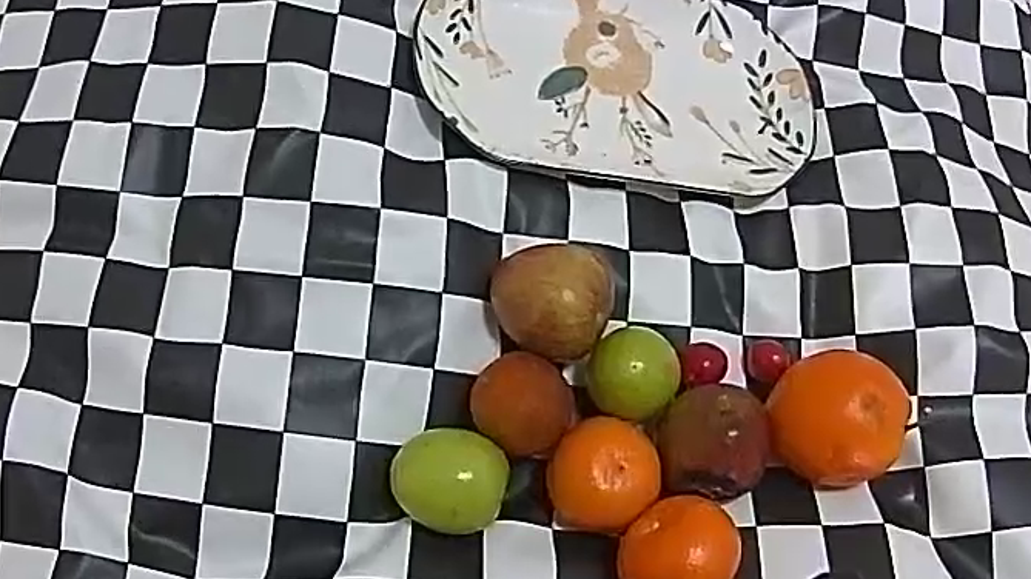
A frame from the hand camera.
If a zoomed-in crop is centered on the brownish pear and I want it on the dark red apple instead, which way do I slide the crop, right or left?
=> right
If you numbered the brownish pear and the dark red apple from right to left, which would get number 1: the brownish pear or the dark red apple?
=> the dark red apple
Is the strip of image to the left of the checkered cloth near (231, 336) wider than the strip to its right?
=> no
